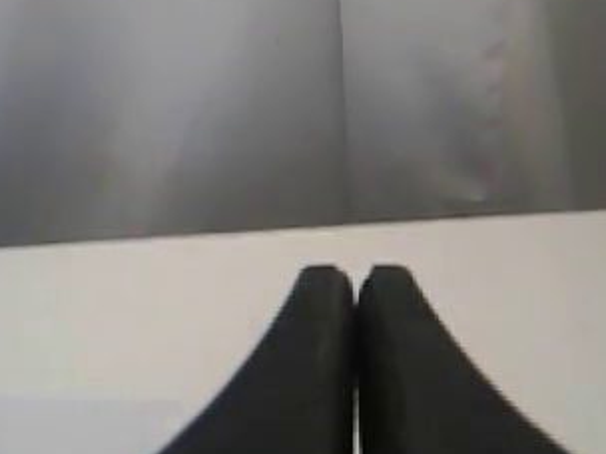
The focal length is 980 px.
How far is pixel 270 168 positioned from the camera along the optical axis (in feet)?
2.83

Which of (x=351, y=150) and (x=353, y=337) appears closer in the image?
(x=353, y=337)

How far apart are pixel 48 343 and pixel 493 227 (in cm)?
29.7

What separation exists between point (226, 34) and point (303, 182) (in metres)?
0.15

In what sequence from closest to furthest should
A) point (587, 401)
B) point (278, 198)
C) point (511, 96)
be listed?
point (587, 401) → point (511, 96) → point (278, 198)

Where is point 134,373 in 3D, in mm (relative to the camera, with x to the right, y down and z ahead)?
(-98, 85, 594)

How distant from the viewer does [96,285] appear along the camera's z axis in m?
0.67

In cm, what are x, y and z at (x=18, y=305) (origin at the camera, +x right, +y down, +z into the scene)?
(-18.7, 5.1, 66.7)

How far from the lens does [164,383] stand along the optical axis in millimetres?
583

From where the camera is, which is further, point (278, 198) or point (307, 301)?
point (278, 198)

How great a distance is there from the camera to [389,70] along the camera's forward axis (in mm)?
784

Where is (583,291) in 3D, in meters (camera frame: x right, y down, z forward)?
(0.169, 0.039, 0.596)

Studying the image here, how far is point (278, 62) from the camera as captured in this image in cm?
81.9

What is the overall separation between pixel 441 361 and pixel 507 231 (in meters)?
0.58

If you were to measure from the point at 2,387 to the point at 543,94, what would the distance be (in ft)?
1.56

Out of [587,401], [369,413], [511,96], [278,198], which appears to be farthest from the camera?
[278,198]

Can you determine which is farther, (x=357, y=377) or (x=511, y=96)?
(x=511, y=96)

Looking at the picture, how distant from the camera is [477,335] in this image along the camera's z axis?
0.58m

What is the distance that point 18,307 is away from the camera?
667 mm

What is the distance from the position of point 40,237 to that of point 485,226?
17.53 inches

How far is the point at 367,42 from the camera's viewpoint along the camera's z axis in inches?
30.73

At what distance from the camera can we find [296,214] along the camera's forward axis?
88.2cm
